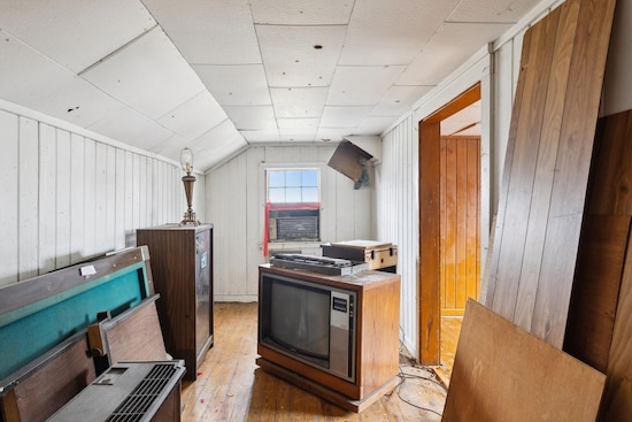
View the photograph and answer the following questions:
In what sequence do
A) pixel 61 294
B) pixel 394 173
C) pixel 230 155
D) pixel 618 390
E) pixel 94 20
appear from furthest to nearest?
pixel 230 155, pixel 394 173, pixel 61 294, pixel 94 20, pixel 618 390

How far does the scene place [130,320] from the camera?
2004 millimetres

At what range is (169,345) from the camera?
260 centimetres

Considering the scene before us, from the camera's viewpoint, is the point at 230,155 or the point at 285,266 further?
the point at 230,155

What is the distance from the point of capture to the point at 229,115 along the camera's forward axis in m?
3.12

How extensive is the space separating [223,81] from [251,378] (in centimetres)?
226

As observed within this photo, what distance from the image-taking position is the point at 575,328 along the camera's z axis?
117 cm

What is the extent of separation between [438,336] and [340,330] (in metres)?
1.07

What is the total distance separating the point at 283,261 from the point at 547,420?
1.95 meters

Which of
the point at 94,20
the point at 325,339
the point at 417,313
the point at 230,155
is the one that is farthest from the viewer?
the point at 230,155

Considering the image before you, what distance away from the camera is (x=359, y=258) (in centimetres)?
288

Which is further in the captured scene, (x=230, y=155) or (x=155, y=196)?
(x=230, y=155)

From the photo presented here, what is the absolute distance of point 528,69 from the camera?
1.53 metres

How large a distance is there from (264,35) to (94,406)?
1749mm

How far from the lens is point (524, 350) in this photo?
4.19ft

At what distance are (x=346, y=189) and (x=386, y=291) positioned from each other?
97.6 inches

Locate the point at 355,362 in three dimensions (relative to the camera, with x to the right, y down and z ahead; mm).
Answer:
(258, 1009, 2261)

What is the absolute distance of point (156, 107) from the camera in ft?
7.30

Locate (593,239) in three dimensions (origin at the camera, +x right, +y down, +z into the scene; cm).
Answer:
(91, 9, 116)

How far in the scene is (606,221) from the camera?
1.13 m

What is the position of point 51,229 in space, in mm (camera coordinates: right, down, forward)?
(-1428, 99, 1721)

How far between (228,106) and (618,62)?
2463mm
